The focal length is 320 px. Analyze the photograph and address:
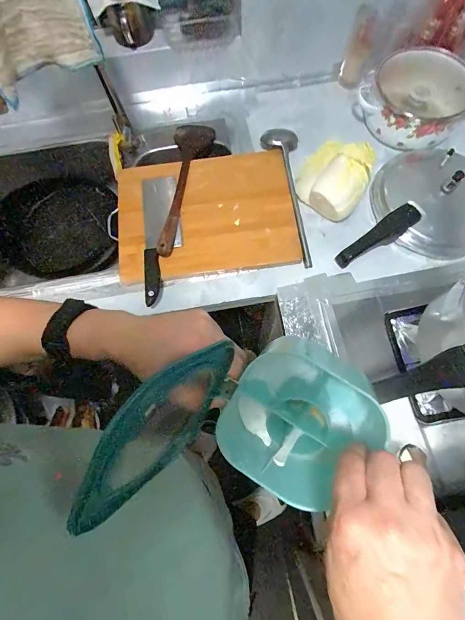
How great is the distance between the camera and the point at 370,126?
2.374 ft

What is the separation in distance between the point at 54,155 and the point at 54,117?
0.262ft

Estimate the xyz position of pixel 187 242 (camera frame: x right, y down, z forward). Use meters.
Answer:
(-0.094, -0.141, 0.660)

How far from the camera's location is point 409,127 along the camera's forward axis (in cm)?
66.0

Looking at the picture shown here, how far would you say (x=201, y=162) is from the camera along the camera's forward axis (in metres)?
0.699

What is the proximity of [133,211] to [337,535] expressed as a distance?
26.21 inches

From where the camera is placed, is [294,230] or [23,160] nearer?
[294,230]

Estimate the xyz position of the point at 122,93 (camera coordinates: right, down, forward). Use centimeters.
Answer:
(-27.2, -53.6, 78.8)

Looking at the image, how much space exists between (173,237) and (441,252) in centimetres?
55.2

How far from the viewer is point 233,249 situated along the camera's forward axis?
0.662 metres

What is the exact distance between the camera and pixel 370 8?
0.685 m

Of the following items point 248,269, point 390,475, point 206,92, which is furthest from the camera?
point 206,92

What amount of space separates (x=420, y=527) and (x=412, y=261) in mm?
582

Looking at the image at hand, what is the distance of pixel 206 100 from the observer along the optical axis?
2.672ft

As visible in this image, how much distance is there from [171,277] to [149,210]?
0.161 meters

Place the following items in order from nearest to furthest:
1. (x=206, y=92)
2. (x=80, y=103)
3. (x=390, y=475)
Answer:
(x=390, y=475)
(x=80, y=103)
(x=206, y=92)

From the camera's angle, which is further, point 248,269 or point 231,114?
point 231,114

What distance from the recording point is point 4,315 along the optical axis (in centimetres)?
32.0

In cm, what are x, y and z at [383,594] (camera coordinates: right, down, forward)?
(8.5, 16.0, 17.9)

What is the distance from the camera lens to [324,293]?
2.146 ft

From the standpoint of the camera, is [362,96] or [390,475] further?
[362,96]

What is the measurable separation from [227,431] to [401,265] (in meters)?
0.532

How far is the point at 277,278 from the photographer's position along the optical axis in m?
0.654
